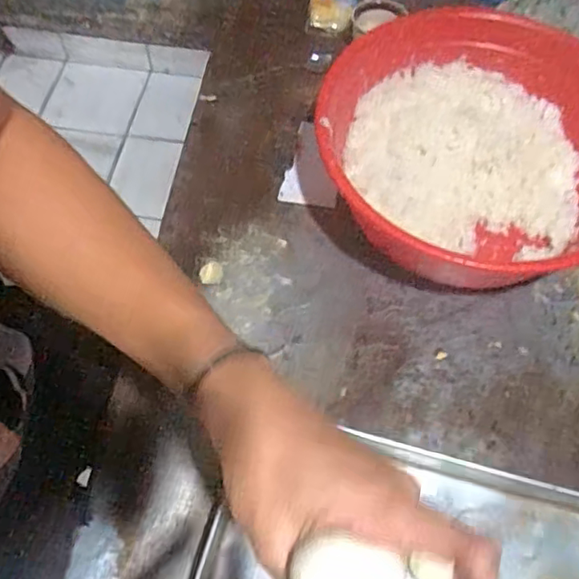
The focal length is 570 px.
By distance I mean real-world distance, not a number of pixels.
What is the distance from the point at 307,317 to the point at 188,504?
268 mm

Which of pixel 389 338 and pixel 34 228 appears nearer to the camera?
pixel 34 228

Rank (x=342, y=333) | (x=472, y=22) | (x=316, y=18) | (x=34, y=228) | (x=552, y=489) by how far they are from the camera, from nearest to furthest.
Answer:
(x=34, y=228) < (x=552, y=489) < (x=342, y=333) < (x=472, y=22) < (x=316, y=18)

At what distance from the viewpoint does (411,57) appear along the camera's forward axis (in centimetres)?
84.8

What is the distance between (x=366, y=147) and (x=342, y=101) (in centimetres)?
7.3

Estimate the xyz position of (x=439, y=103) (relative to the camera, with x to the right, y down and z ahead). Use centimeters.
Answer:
(21.4, -26.5, 81.8)

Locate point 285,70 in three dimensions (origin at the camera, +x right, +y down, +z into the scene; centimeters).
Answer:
(-0.5, -36.5, 96.9)

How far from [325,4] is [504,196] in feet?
1.571

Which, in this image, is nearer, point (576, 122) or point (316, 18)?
point (576, 122)

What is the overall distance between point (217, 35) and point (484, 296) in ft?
4.898

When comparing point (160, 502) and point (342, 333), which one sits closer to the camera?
point (160, 502)

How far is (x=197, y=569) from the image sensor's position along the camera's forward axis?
1.989 feet

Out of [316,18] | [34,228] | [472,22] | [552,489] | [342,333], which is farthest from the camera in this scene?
[316,18]

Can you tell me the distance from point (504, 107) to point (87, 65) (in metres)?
1.766

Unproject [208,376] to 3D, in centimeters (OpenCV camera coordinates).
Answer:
(-4.1, 4.5, 29.4)

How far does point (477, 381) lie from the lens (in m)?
0.710

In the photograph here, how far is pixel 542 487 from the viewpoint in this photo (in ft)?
1.948

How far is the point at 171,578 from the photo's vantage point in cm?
60.4

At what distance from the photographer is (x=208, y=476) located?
0.656 meters

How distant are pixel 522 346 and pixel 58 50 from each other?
2026 mm

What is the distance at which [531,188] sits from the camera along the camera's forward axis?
2.722 ft

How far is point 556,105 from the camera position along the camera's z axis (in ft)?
2.772

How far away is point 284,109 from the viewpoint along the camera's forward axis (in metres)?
0.934
